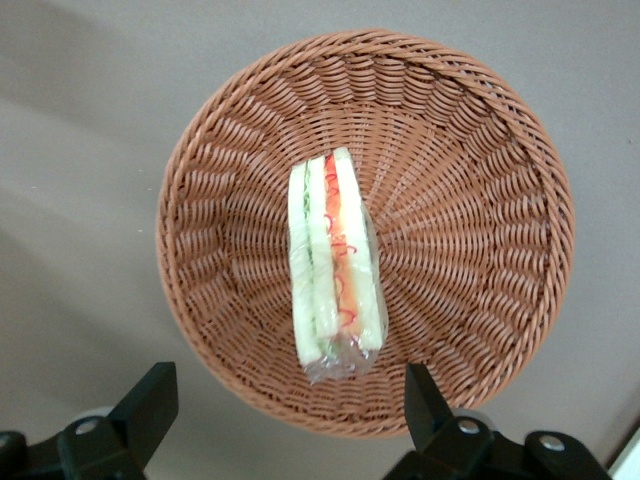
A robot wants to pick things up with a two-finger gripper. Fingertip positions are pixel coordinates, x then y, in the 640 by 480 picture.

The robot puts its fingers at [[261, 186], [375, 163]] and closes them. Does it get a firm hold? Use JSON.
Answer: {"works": false, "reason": "off_balance"}

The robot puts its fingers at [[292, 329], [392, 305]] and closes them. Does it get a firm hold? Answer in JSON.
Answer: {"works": true}

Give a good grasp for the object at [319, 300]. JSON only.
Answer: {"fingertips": [[279, 314], [399, 279]]}

